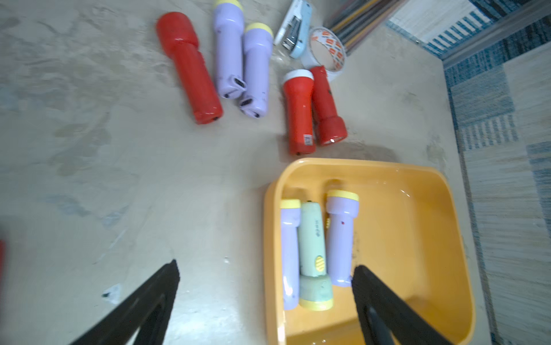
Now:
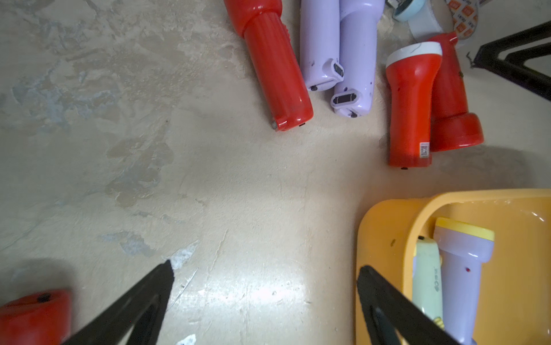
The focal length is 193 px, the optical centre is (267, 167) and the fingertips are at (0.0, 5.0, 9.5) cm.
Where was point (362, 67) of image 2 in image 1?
[257, 82]
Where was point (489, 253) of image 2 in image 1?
[356, 210]
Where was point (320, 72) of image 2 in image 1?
[226, 83]
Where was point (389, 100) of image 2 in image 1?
[288, 108]
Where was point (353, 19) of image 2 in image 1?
[252, 52]
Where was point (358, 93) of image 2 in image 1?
[254, 98]
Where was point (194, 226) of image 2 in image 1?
[126, 193]
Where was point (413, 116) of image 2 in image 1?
[299, 117]
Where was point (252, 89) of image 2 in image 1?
[180, 95]
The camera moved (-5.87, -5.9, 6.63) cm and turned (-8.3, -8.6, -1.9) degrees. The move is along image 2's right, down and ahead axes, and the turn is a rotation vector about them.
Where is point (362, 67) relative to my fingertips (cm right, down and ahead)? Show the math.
Match in image 1: (257, 82)
Lens distortion: small
Corrected for the turn = (257, 82) rotated by (8.3, 8.6, 1.9) degrees = (290, 46)
Shift in x = 290 - 362 = -72 px
Pixels from centre = 290 - 267 = 23 px
Depth = (focal length × move right - pixels from centre × move ahead) / shift = (193 × (-5.87) - 23 × 6.63) / (-72) = (-1132.91 - 152.49) / (-72) = -1285.4 / (-72) = 17.9 cm
Right of the camera ≈ 8.7 cm
Down from the camera ≈ -8.6 cm
Offset = (right, down, depth) - fingertips = (8.7, -8.6, 17.9) - (0.0, 5.0, 9.5) = (8.7, -13.6, 8.4) cm
Between the fingers? no
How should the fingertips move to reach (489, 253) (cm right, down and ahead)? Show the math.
Match in image 1: (356, 210)
Lens distortion: small
Corrected for the turn = (356, 210) rotated by (8.3, 8.6, 1.9) degrees = (390, 187)
Shift in x = 390 - 489 = -99 px
Pixels from centre = 390 - 267 = 123 px
Depth = (focal length × move right - pixels from centre × move ahead) / shift = (193 × (-5.87) - 123 × 6.63) / (-99) = (-1132.91 - 815.49) / (-99) = -1948.4 / (-99) = 19.7 cm
Right of the camera ≈ 22.7 cm
Down from the camera ≈ 8.2 cm
Offset = (right, down, depth) - fingertips = (22.7, 8.2, 19.7) - (0.0, 5.0, 9.5) = (22.7, 3.2, 10.2) cm
Between the fingers? no
